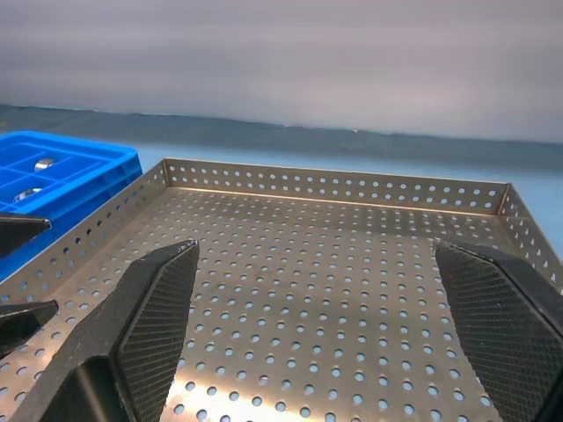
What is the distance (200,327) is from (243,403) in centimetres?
7.4

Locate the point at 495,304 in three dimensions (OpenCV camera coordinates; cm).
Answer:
(4.7, 2.0, 7.5)

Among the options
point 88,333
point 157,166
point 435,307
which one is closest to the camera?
point 88,333

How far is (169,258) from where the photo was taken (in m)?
0.082

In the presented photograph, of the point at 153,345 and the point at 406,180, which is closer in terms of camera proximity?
the point at 153,345

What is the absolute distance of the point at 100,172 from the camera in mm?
397

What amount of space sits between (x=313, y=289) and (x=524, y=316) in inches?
9.72

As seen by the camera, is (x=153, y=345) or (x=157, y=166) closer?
(x=153, y=345)

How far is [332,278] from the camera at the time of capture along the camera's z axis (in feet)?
1.046

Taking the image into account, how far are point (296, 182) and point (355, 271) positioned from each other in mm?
149

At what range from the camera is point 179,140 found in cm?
63.5

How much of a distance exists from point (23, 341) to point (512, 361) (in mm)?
193

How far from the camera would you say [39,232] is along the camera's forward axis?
19.5cm

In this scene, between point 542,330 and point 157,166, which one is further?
point 157,166

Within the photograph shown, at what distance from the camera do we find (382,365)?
242 millimetres

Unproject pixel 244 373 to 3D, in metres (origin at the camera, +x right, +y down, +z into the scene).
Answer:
(-0.022, 0.112, 0.240)

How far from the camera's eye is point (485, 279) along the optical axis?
0.257 ft

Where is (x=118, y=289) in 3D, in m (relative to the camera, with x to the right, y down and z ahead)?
(-0.032, 0.016, 0.070)

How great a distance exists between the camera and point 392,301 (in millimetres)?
291

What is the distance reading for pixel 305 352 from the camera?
253 millimetres

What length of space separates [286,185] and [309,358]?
9.17 inches

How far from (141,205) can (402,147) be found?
0.414 meters

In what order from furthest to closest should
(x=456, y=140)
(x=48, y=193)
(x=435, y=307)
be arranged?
(x=456, y=140) > (x=48, y=193) > (x=435, y=307)
